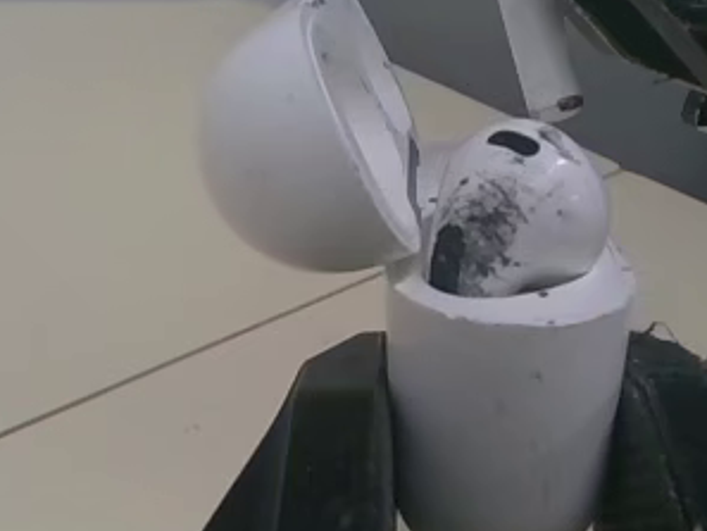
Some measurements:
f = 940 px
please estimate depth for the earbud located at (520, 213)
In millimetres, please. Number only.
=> 71
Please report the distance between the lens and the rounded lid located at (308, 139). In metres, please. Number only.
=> 0.07
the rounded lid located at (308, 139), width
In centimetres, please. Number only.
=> 2
